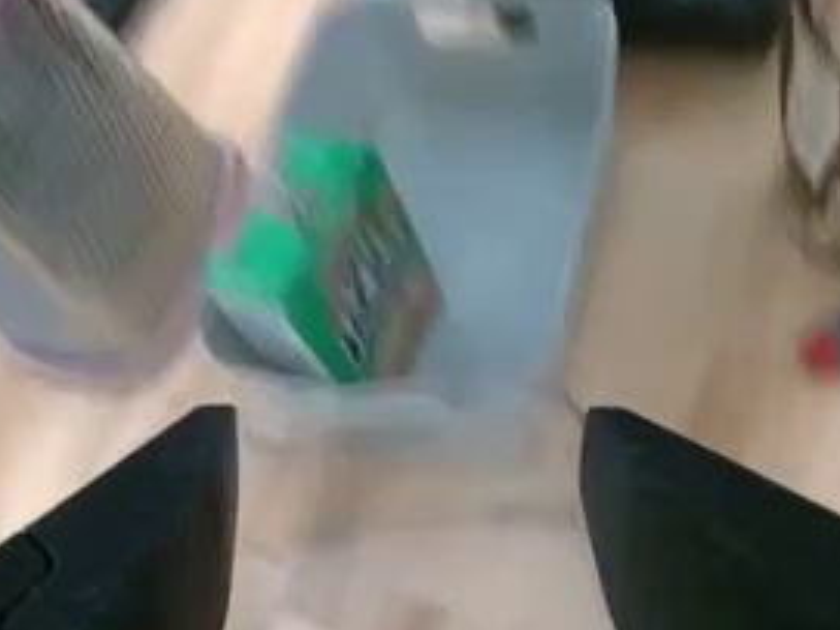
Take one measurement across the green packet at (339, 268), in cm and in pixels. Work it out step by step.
Real span ~ 8.2 cm
Opposite edges: (280, 367), (391, 184)
Span in pixels = sqrt((391 - 280)**2 + (367 - 184)**2) = 214 px
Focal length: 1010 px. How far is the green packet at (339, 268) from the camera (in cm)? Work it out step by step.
Distance = focal length * real span / span in pixels = 1010 * 8.2 / 214 = 38.7 cm
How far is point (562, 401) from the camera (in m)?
0.423
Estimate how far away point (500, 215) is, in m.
0.473
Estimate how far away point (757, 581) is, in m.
0.071
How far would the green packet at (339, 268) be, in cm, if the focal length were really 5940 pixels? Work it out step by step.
Distance = focal length * real span / span in pixels = 5940 * 8.2 / 214 = 227.6 cm
